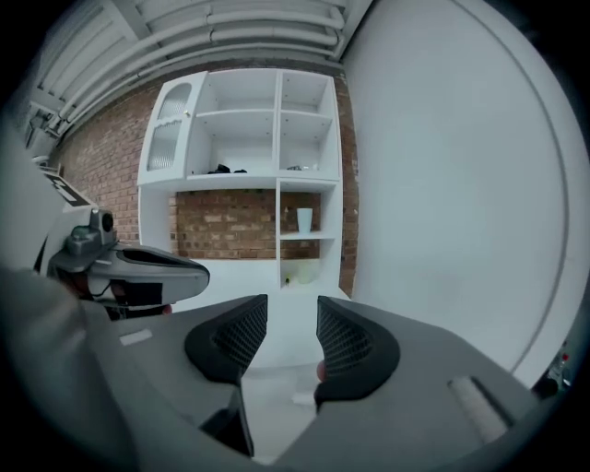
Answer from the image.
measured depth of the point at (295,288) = 0.630 m.
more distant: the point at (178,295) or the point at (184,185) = The point at (184,185).
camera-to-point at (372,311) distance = 0.068 m.
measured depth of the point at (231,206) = 0.840 m.
